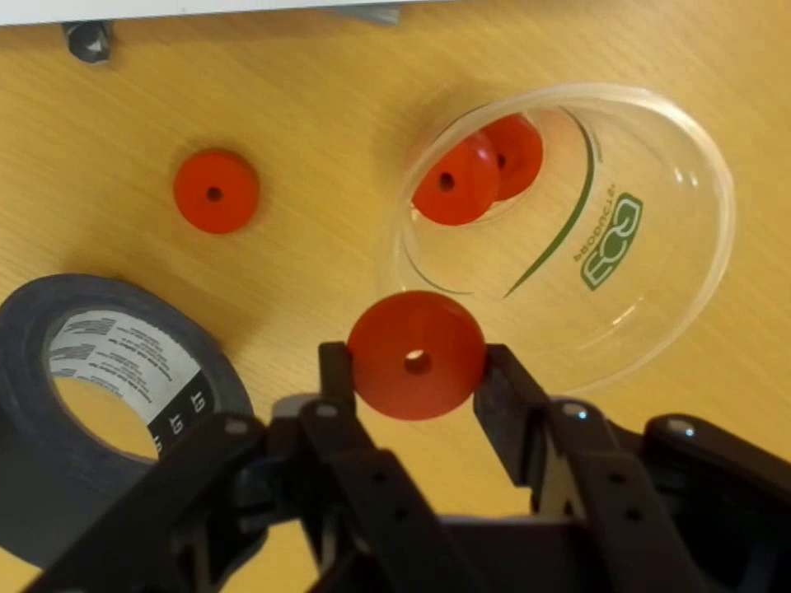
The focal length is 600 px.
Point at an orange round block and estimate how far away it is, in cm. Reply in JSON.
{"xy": [414, 343], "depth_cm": 16.3}
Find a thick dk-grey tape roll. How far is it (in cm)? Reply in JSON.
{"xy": [81, 326], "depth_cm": 26.4}
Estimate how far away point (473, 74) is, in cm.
24.4
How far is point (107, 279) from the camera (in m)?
0.281
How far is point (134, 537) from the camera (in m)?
0.089
